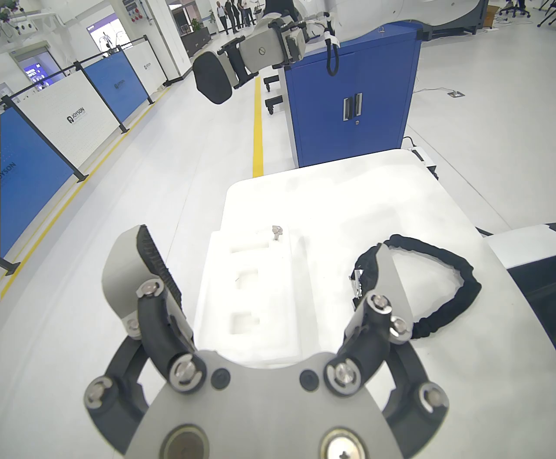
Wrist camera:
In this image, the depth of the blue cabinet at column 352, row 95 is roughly 1000 mm.
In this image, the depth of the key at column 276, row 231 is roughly 496 mm.
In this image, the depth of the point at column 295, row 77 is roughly 942 mm.
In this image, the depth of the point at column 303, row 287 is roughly 436 mm.
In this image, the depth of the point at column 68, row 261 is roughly 1715 mm.
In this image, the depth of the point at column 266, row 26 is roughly 246 mm.
